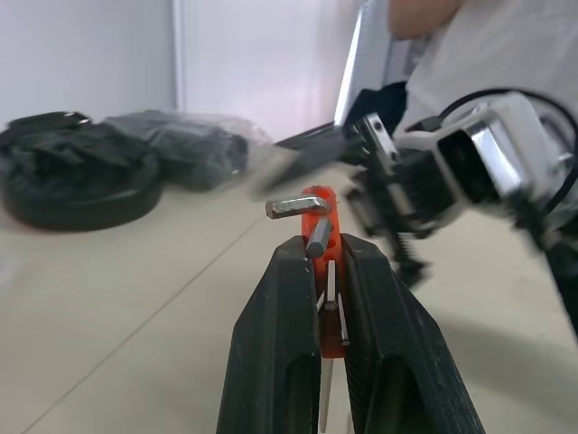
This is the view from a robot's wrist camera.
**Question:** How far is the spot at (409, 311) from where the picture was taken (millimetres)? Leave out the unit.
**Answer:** 66

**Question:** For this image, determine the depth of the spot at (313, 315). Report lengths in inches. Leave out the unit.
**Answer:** 2.5

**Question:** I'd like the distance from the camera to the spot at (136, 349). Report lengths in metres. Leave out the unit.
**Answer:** 0.293

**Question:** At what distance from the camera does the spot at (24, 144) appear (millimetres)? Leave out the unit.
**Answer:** 460

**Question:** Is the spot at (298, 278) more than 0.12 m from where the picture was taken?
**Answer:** No

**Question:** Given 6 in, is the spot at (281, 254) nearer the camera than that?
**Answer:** Yes

